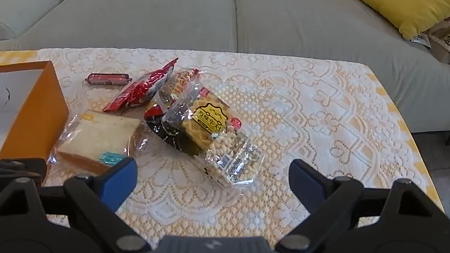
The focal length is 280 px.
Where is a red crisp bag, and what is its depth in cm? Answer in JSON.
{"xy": [138, 92], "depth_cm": 43.8}
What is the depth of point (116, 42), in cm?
69.3
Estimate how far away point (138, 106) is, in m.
0.488
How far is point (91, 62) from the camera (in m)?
0.604
